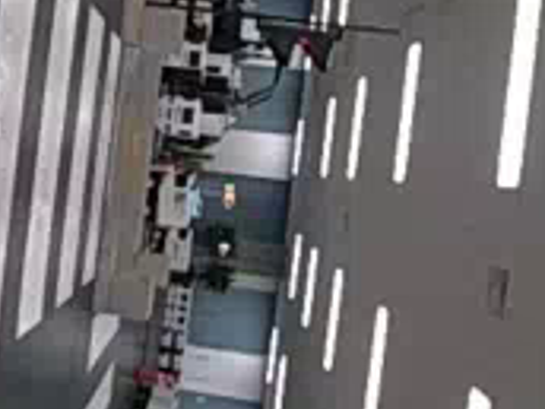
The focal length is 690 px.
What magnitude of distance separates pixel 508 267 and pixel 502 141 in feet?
2.59

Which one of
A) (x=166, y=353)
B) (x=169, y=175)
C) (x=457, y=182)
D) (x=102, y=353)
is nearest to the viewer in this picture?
(x=457, y=182)

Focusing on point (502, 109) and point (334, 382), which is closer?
point (502, 109)

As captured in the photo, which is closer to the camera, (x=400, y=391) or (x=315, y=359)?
(x=400, y=391)

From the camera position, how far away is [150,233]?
9.69 meters

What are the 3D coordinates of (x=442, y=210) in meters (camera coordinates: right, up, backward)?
(1.196, -0.036, -5.429)

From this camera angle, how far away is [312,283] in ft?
36.13

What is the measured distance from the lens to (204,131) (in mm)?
9900

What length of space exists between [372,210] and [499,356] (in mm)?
3639

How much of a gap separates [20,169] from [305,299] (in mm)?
8441

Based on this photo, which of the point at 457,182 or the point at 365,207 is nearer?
the point at 457,182

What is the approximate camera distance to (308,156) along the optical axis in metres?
13.54

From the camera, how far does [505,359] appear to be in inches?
159.82

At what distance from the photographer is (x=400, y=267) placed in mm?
6352

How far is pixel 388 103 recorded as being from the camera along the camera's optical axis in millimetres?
7533

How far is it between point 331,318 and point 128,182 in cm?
340.3

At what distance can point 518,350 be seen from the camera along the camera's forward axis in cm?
393.5

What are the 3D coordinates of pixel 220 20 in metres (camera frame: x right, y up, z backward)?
(-0.769, 2.685, -9.971)

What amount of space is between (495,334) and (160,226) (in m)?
6.12

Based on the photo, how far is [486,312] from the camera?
4388 mm

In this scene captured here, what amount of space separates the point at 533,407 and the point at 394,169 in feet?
11.65

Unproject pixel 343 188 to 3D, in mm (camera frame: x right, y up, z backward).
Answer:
(877, 221, -9429)

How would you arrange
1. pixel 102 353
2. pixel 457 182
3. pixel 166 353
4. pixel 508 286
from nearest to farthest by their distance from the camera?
1. pixel 508 286
2. pixel 457 182
3. pixel 102 353
4. pixel 166 353
